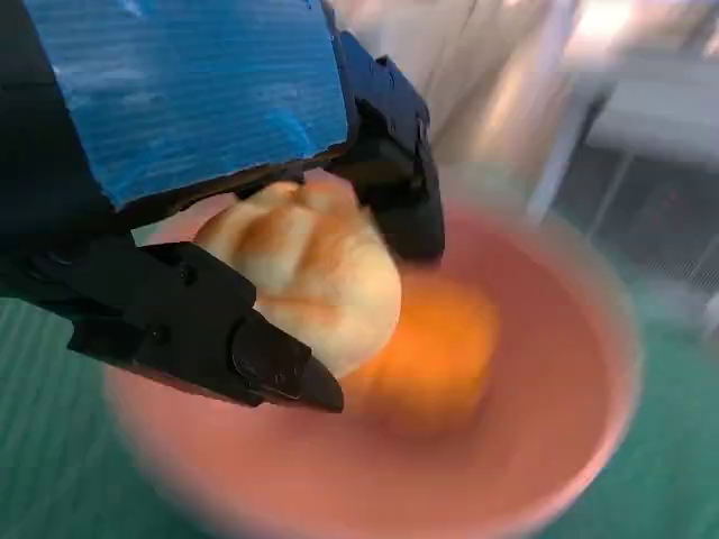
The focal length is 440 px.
Looking through the camera, the point at (124, 301) is about 7.1 centimetres away.
Looking through the camera, the point at (219, 318) is about 8.8 centimetres away.
Looking through the camera, the point at (270, 118) is about 6.7 centimetres away.
Looking through the camera, the point at (670, 472) is about 21.5 centimetres away.
Looking through the camera, the point at (622, 312) is about 29.9 centimetres away.
Looking through the camera, the point at (17, 386) is about 22.8 centimetres away.
